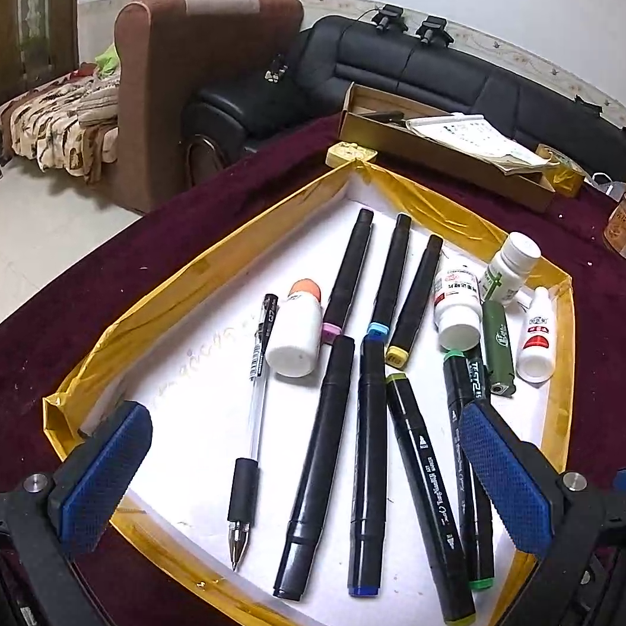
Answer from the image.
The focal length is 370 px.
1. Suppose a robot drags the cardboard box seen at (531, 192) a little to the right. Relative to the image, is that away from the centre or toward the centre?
away from the centre
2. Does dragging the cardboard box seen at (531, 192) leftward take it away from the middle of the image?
no
